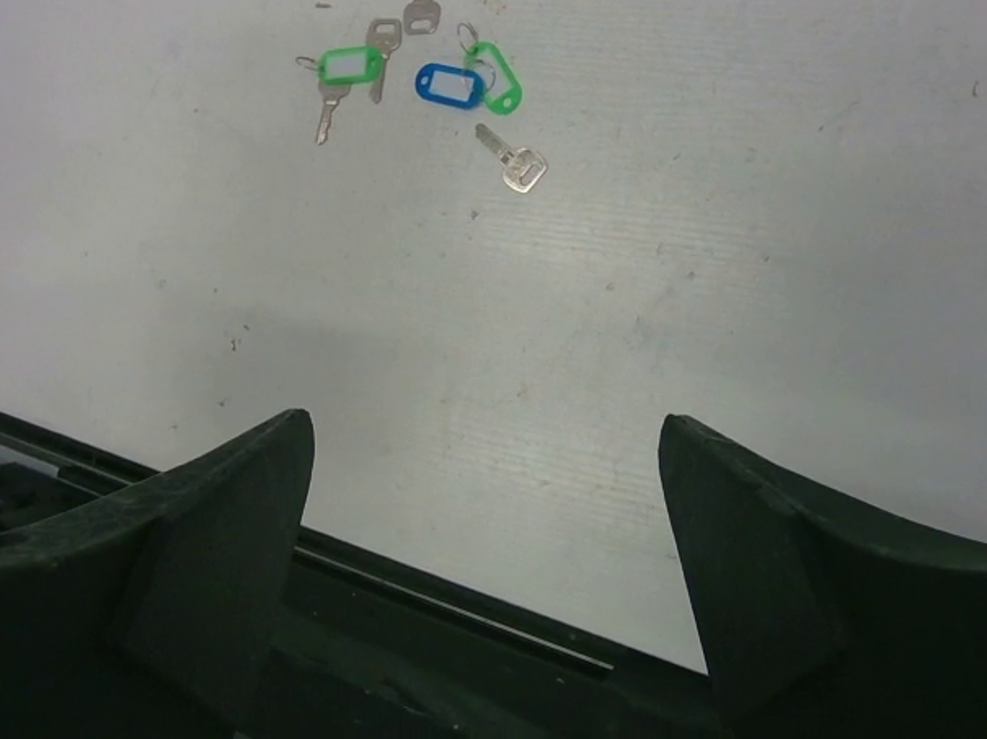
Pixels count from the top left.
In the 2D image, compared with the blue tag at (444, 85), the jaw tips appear lower.
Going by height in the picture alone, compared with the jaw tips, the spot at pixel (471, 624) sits lower.
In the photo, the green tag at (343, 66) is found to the left of the gripper.
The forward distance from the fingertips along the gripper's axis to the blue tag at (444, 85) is 29.2 centimeters.
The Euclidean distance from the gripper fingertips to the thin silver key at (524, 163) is 25.7 centimeters.
